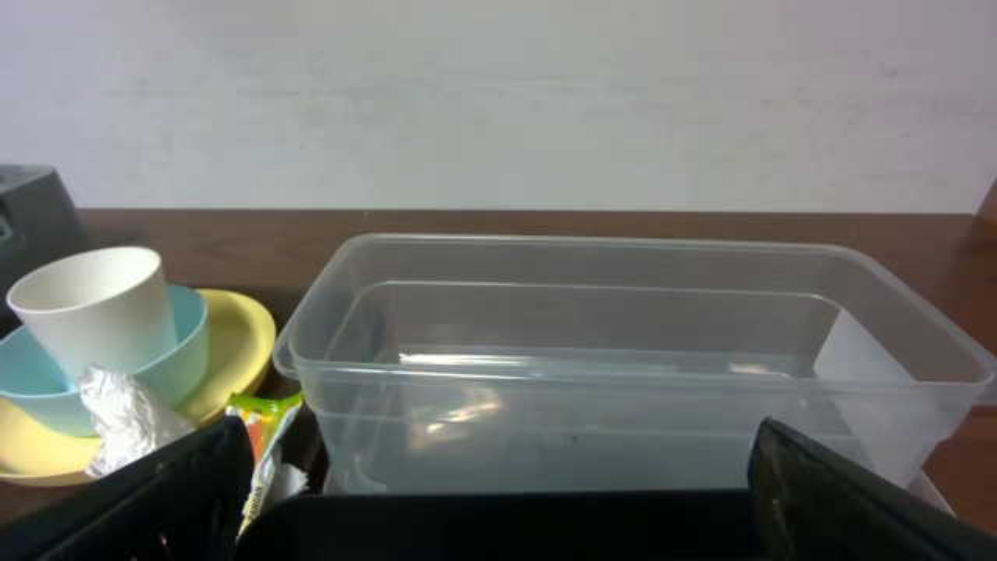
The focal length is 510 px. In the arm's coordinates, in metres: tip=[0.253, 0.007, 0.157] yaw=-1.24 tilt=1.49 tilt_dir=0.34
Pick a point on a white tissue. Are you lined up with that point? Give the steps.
White tissue: at (136, 423)
Where the gripper would land, going straight down: below the image
Error right in the image: about -0.182 m
Error up in the image: about 0.113 m
Image right, in the arm's axes = (cos(yaw), sin(yaw)) = (cos(-1.24), sin(-1.24)) = (0.325, -0.946)
Image up, in the arm's axes = (-sin(yaw), cos(yaw)) = (0.946, 0.325)
Move = error right * image right + error up * image up = -0.182 * (0.325, -0.946) + 0.113 * (0.946, 0.325) = (0.048, 0.209) m
Goal = tip + move = (0.253, 0.007) + (0.048, 0.209) = (0.301, 0.216) m
Distance to move = sqrt(0.048^2 + 0.209^2) = 0.214 m
Lined up (within 0.02 m)? 0.214 >= 0.02, so no
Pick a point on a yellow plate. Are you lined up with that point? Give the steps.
Yellow plate: at (47, 457)
Where the gripper would land, going straight down: below the image
Error right in the image: about -0.268 m
Error up in the image: about 0.135 m
Image right, in the arm's axes = (cos(yaw), sin(yaw)) = (cos(-1.24), sin(-1.24)) = (0.325, -0.946)
Image up, in the arm's axes = (-sin(yaw), cos(yaw)) = (0.946, 0.325)
Move = error right * image right + error up * image up = -0.268 * (0.325, -0.946) + 0.135 * (0.946, 0.325) = (0.041, 0.297) m
Goal = tip + move = (0.253, 0.007) + (0.041, 0.297) = (0.294, 0.304) m
Distance to move = sqrt(0.041^2 + 0.297^2) = 0.300 m
Lined up (within 0.02 m)? 0.300 >= 0.02, so no
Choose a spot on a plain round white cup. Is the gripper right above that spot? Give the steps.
Plain round white cup: at (67, 317)
Where the gripper would land, going straight down: below the image
Error right in the image: about -0.238 m
Error up in the image: about 0.161 m
Image right, in the arm's axes = (cos(yaw), sin(yaw)) = (cos(-1.24), sin(-1.24)) = (0.325, -0.946)
Image up, in the arm's axes = (-sin(yaw), cos(yaw)) = (0.946, 0.325)
Move = error right * image right + error up * image up = -0.238 * (0.325, -0.946) + 0.161 * (0.946, 0.325) = (0.075, 0.277) m
Goal = tip + move = (0.253, 0.007) + (0.075, 0.277) = (0.328, 0.284) m
Distance to move = sqrt(0.075^2 + 0.277^2) = 0.287 m
Lined up (within 0.02 m)? 0.287 >= 0.02, so no
